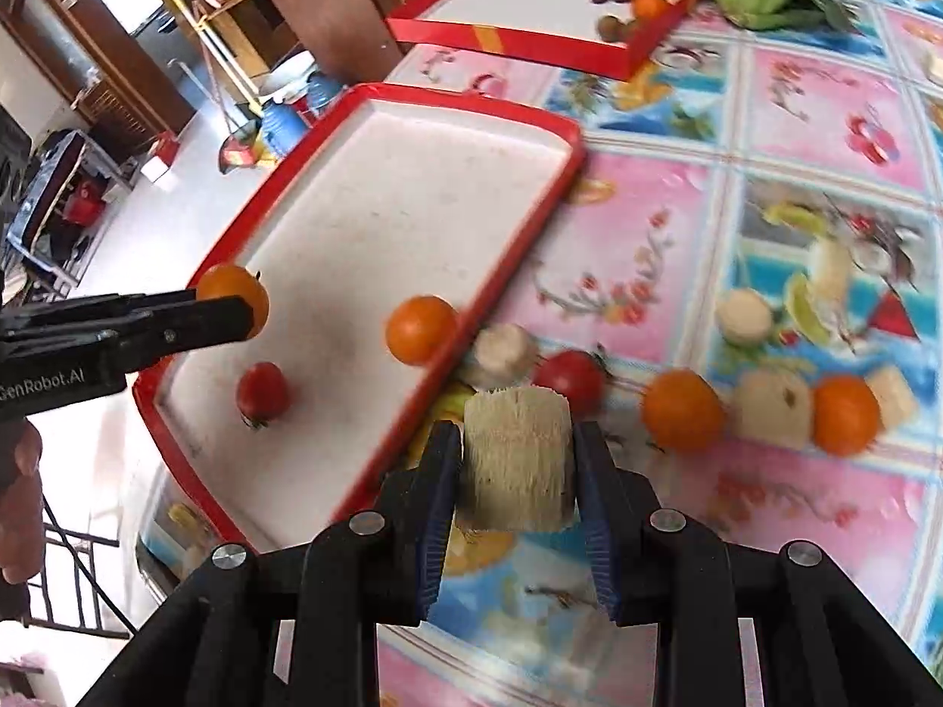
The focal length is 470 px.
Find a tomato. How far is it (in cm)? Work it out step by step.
Pixel: (571, 380)
Endpoints: (549, 356), (603, 400)
Size in the image = √((603 - 549)² + (400 - 356)²) = 70 px
Real size ≈ 3.0 cm
Depth = focal length · real size / size in the image = 470 · 3.0 / 70 = 20.1 cm
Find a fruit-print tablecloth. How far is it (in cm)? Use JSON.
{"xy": [840, 188], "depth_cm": 21.7}
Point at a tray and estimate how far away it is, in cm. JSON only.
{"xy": [379, 216], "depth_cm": 29.3}
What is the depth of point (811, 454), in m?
0.17
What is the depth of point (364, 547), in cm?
7.1
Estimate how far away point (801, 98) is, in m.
0.26
